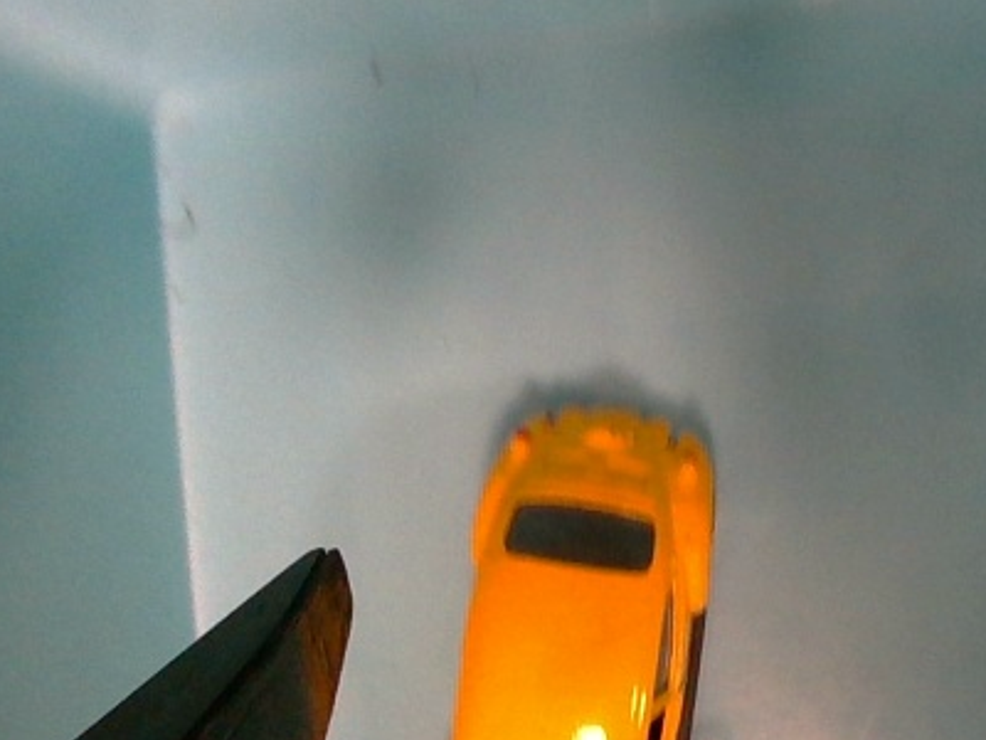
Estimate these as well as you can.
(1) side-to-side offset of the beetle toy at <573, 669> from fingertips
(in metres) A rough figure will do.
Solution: left 0.02 m
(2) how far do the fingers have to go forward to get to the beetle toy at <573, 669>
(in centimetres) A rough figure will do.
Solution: 4 cm
